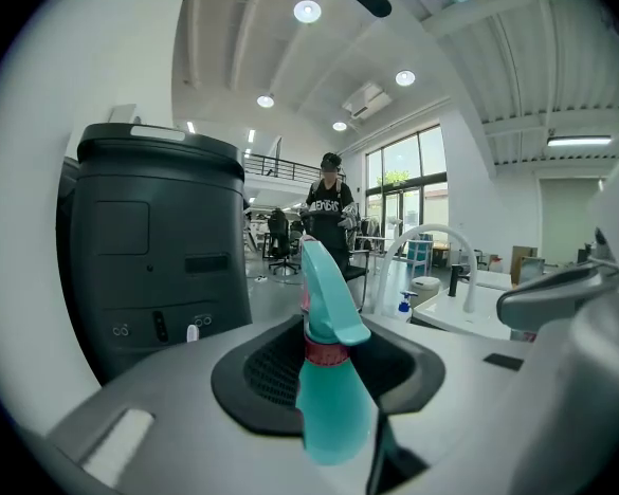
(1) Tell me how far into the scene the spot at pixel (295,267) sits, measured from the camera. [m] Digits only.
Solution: 3.12
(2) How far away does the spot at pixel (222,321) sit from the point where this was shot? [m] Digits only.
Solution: 0.43
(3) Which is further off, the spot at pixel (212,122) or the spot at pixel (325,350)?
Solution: spot at pixel (212,122)
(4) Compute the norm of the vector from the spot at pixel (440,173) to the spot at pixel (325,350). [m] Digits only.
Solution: 5.37
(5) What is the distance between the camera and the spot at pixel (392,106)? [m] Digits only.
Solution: 3.58
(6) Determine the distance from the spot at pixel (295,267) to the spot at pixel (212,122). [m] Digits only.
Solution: 5.20
